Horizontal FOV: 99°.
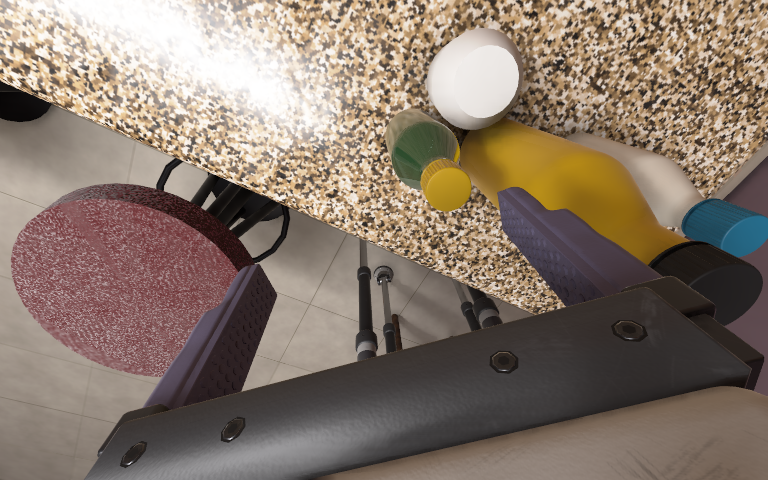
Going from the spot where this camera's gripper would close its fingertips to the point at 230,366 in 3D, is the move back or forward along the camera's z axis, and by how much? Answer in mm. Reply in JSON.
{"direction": "back", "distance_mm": 41}

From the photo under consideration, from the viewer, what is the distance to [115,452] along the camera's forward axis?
6.5cm

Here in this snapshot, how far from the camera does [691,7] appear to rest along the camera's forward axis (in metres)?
0.356

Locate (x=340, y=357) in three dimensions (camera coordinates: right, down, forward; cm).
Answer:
(-24.6, 66.4, 187.0)

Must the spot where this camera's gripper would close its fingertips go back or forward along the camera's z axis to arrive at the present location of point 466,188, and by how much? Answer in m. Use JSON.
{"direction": "forward", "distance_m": 0.072}

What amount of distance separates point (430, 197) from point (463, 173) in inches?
1.05

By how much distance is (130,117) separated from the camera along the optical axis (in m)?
0.375

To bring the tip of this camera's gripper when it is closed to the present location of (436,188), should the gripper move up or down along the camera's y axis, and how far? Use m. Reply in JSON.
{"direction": "up", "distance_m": 0.038}

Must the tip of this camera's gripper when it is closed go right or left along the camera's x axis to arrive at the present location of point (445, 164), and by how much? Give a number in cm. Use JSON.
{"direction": "right", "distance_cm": 4.4}

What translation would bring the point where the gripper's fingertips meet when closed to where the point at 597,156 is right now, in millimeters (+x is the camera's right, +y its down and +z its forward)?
(149, -60, 75)

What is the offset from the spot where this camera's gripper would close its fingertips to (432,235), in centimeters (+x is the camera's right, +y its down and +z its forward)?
(7.0, -0.9, 31.4)

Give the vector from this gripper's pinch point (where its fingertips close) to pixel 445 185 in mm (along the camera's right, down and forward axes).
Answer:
(43, -40, 70)

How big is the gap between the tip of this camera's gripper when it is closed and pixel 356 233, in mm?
311

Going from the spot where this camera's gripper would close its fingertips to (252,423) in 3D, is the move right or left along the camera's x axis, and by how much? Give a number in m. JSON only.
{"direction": "left", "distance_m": 0.022}

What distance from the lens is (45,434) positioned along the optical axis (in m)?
2.034

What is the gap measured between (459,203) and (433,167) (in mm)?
31

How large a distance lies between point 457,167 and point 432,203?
1.14 inches

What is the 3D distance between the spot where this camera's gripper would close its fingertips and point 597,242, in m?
0.086

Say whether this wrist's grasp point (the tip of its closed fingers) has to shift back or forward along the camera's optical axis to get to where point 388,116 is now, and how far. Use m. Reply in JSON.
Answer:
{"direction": "forward", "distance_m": 0.237}

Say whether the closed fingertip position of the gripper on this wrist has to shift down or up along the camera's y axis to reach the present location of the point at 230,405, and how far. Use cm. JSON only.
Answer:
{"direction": "down", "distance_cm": 3.0}
